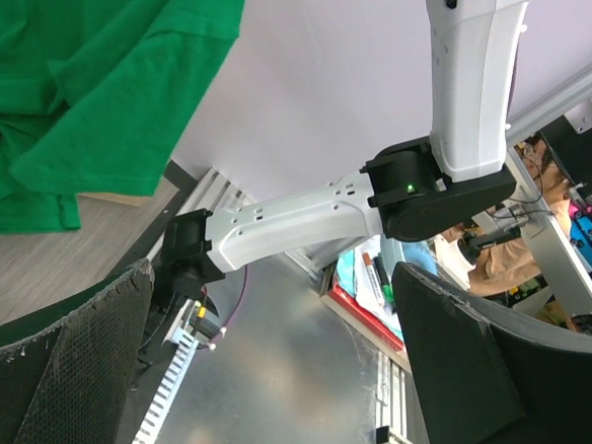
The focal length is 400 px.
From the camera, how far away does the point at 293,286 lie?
0.760 meters

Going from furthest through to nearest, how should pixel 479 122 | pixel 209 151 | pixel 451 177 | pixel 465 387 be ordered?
pixel 209 151
pixel 451 177
pixel 479 122
pixel 465 387

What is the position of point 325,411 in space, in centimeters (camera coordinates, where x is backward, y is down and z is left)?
(-64.4, 30.8, -4.9)

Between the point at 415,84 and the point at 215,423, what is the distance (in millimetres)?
573

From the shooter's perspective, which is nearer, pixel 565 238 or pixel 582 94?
pixel 582 94

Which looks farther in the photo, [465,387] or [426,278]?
[426,278]

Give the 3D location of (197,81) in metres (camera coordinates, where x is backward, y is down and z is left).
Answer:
(-0.281, -0.100, 0.070)

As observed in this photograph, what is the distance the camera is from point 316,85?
2.163 ft

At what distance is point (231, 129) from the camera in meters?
0.731

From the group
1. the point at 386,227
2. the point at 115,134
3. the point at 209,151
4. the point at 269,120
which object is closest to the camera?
the point at 115,134

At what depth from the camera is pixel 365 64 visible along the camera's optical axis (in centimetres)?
62.8

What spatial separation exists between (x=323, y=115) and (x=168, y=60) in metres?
0.448

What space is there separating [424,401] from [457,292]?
3.7cm

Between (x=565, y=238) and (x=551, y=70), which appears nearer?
(x=551, y=70)

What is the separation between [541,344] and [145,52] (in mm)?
280

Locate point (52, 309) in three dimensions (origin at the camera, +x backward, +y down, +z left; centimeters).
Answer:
(-9.8, 2.2, 6.2)

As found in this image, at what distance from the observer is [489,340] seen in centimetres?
8.6

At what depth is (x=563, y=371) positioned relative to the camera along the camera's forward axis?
6.4 centimetres

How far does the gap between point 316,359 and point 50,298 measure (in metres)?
0.432

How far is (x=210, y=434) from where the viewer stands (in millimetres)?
488

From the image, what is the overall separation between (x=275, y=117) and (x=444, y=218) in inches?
15.73

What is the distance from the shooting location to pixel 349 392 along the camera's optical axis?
70.6 cm

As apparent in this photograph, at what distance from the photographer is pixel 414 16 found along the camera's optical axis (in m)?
0.578
